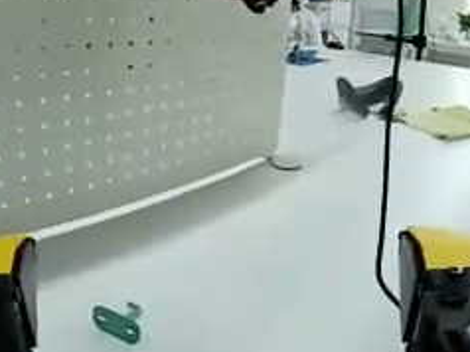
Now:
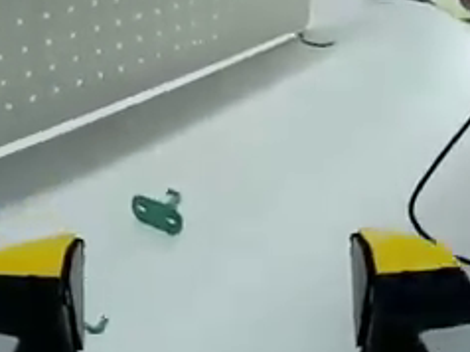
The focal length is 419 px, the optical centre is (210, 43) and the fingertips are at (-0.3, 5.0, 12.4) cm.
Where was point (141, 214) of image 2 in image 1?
[101, 323]
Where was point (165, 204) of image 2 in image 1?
[124, 316]
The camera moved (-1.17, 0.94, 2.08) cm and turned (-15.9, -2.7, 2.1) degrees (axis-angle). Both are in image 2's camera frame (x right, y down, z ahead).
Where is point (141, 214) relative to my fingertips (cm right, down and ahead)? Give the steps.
Match in image 1: (101, 323)
Lens distortion: too large to triangulate
Estimated depth ≈ 30.4 cm
Right of the camera ≈ -5.4 cm
Down from the camera ≈ 13.3 cm
From the fingertips = (right, down, depth) - fingertips = (-5.4, 13.3, 30.4) - (-0.3, 5.0, 12.4) = (-5.1, 8.3, 18.0) cm
Between the fingers? no
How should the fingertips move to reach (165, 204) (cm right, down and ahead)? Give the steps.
Match in image 1: (124, 316)
Lens distortion: too large to triangulate
Estimated depth ≈ 29.3 cm
Right of the camera ≈ -3.4 cm
Down from the camera ≈ 11.9 cm
From the fingertips = (right, down, depth) - fingertips = (-3.4, 11.9, 29.3) - (-0.3, 5.0, 12.4) = (-3.1, 6.9, 16.9) cm
Between the fingers? no
